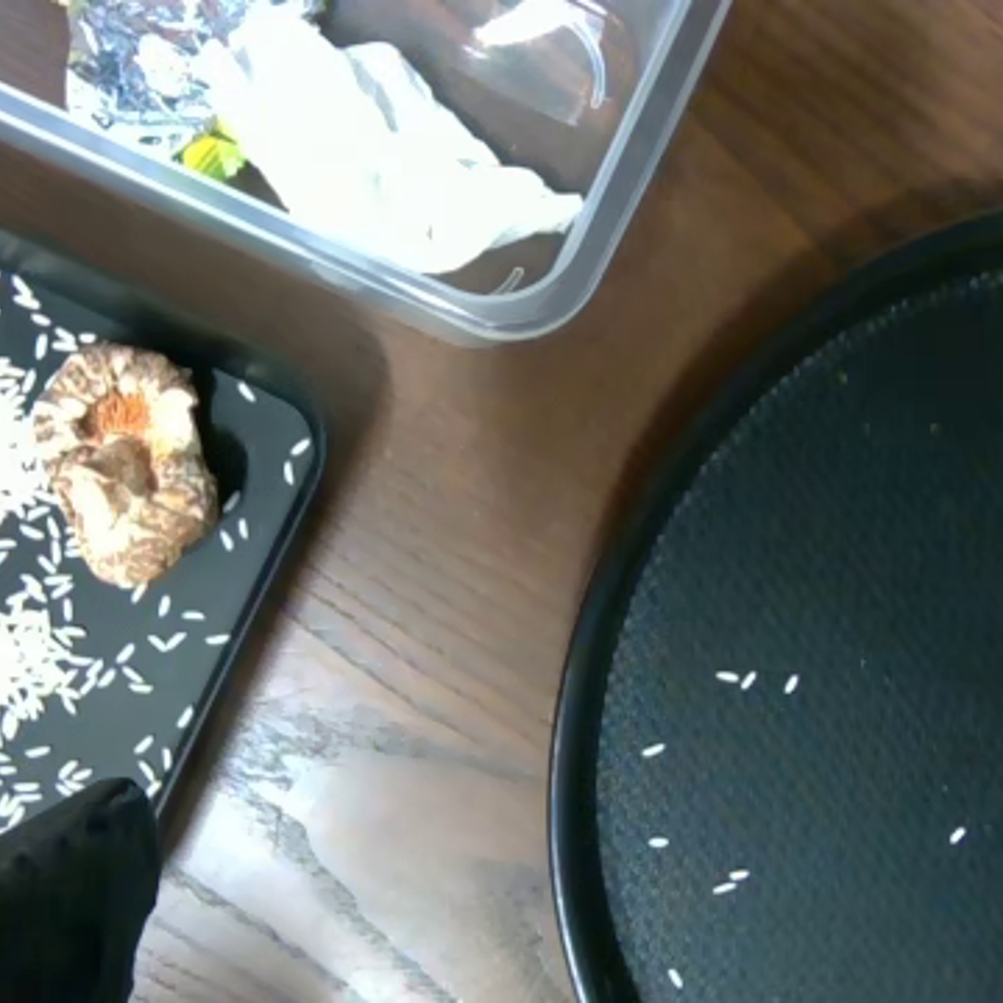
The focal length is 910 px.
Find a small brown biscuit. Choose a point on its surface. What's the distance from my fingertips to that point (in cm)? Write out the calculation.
Where the fingertips would meet: at (578, 823), depth ≈ 9.5 cm
Small brown biscuit: at (129, 461), depth ≈ 24.3 cm
Ahead = object depth − fingertip depth = 24.3 − 9.5 = 14.8 cm
Right of the fingertips ≈ -12.3 cm
Down from the fingertips ≈ -4.5 cm
Distance = √(ahead² + right² + down²) = √(14.8² + (-12.3)² + (-4.5)²) = 19.8 cm
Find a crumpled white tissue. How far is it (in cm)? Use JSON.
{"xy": [371, 140], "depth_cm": 24.2}
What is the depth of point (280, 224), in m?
0.259
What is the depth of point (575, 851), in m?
0.270
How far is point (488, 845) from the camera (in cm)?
27.3
